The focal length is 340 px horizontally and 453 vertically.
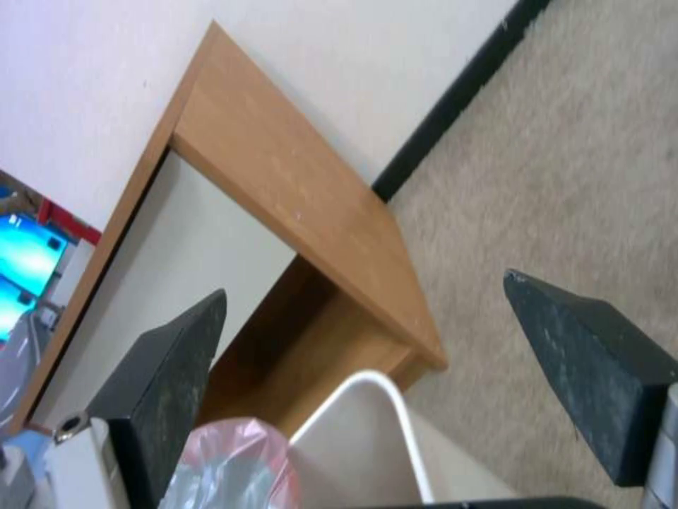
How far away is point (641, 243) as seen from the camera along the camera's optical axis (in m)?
0.402

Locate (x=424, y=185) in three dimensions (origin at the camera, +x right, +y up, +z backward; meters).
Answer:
(0.178, 0.112, -0.733)

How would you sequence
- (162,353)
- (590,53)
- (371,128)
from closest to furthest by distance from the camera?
(162,353) → (590,53) → (371,128)

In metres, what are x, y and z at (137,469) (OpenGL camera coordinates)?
(-0.045, -0.035, -0.075)

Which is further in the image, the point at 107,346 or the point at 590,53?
the point at 590,53

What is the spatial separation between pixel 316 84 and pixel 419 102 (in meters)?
0.218

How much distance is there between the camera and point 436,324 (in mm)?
572

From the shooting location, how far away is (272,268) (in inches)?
15.62

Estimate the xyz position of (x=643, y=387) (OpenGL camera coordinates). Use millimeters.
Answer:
(62, -20, -70)

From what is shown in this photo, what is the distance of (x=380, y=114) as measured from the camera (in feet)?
2.322

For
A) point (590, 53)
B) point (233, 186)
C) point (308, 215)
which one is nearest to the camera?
point (233, 186)

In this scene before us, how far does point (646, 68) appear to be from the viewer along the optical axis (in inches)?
18.94

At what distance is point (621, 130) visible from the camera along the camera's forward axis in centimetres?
47.3

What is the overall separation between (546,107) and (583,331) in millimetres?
609

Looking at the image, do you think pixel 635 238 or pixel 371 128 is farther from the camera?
pixel 371 128

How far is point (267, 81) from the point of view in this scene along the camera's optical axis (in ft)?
1.942

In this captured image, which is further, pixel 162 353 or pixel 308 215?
pixel 308 215

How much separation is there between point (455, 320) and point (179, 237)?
414 mm

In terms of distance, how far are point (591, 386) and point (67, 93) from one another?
767mm

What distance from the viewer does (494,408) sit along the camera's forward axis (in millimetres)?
456

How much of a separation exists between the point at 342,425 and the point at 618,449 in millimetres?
230

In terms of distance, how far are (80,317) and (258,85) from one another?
34.1 centimetres

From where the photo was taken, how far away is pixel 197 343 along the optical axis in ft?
0.335
